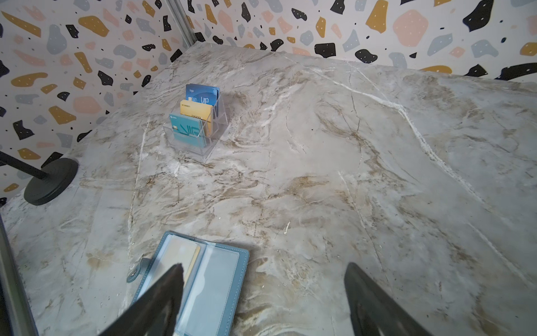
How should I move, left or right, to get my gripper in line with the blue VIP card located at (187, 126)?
left
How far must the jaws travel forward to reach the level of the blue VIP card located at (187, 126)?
30.5 cm
